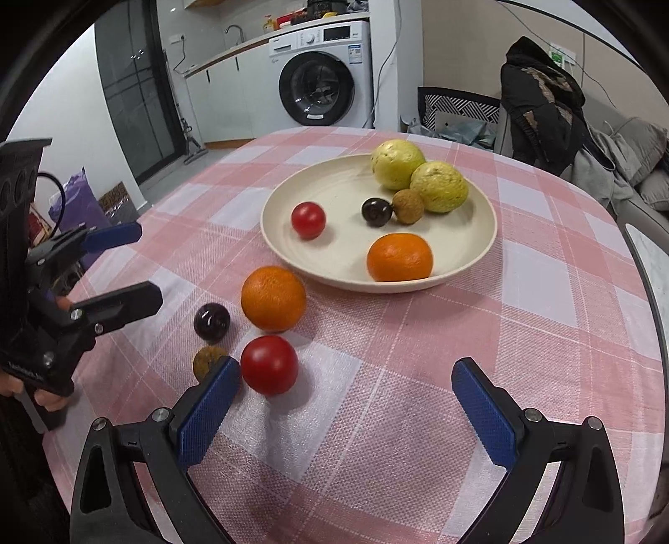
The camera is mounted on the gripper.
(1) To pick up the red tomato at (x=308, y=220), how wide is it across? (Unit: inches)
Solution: 1.1 in.
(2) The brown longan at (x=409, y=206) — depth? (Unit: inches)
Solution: 7.6 in.
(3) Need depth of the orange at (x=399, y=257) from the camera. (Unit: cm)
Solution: 14.4 cm.
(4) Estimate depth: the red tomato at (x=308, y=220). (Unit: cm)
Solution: 19.1 cm.
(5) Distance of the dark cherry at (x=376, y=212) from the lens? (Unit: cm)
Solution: 19.9 cm.
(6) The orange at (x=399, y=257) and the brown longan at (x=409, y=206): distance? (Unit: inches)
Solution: 2.8 in.
